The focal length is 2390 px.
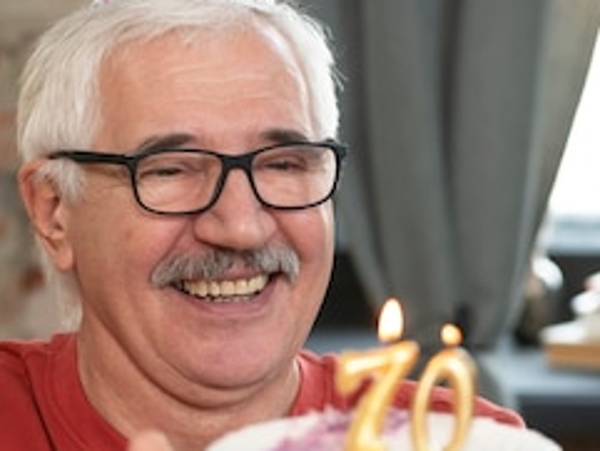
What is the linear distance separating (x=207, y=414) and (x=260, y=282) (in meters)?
0.13

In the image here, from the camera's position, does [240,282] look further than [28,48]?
No

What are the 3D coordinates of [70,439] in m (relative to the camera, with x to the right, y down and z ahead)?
(-0.19, 0.18, 2.05)

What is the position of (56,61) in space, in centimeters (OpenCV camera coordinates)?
(-22, -15, 215)

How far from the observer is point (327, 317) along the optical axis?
3.67 meters

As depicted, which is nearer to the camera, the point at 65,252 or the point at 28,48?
the point at 65,252

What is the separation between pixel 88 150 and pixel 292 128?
182mm

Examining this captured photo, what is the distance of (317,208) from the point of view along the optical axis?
6.92 feet

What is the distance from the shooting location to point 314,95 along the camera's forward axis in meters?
2.15

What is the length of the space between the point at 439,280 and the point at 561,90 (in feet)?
0.99

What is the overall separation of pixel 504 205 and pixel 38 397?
1.17m

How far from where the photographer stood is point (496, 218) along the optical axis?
3.15m

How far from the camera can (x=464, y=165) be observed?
3.16 meters

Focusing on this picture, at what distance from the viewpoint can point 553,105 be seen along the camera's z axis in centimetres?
318

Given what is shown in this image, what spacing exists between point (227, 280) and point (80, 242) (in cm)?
15

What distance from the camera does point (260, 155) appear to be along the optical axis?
2.09 meters

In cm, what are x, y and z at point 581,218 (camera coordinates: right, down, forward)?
(43, -1, 366)

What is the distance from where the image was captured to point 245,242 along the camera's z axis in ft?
6.77

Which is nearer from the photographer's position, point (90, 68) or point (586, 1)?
point (90, 68)

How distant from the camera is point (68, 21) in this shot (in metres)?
2.17

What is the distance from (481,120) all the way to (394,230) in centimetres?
19
